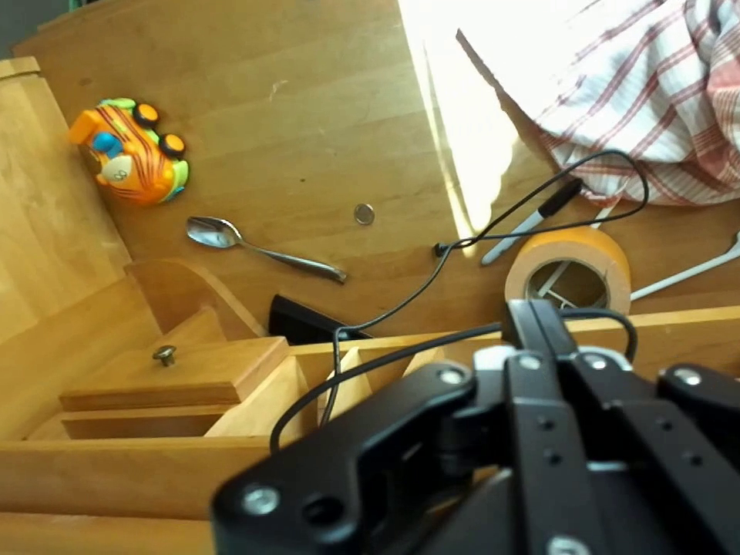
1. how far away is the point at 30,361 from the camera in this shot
Maybe 0.659 m.
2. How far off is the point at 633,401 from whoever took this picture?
Roughly 0.100 m from the viewpoint.
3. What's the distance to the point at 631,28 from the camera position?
Roughly 0.450 m.
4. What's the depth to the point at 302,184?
Close to 0.651 m.
